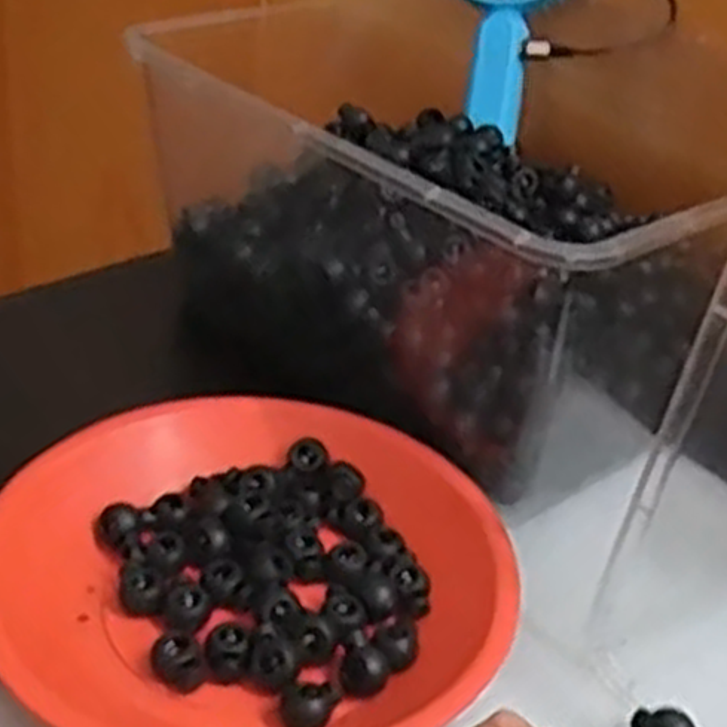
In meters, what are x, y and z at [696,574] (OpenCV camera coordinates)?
(0.133, 0.085, 0.465)

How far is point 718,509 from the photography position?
1.615 feet

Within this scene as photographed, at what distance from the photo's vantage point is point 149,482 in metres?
0.474

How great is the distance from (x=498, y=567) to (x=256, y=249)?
224 millimetres

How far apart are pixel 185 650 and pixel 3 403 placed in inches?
11.06

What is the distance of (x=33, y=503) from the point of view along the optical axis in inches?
17.71

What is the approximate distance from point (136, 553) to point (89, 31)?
44.39 inches

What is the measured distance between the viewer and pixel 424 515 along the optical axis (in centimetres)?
46.7

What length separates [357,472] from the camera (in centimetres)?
48.8

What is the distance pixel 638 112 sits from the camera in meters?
0.794

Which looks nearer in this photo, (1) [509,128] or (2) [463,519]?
(2) [463,519]

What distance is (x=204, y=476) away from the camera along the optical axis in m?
0.485

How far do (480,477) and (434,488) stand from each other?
0.030 metres

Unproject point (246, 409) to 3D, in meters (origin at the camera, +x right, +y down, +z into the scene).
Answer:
(-0.051, 0.020, 0.501)

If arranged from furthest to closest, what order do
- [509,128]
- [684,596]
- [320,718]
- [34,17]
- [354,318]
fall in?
[34,17] > [509,128] > [354,318] > [684,596] > [320,718]

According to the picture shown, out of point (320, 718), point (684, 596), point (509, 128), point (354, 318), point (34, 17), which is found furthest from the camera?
point (34, 17)

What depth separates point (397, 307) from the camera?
0.507 metres

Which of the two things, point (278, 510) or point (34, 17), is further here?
point (34, 17)

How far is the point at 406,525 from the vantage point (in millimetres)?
469

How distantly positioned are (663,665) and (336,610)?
123mm

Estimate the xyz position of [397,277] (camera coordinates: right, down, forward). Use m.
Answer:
(0.015, -0.038, 0.518)

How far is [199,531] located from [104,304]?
9.22 inches

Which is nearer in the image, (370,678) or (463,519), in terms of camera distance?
(370,678)
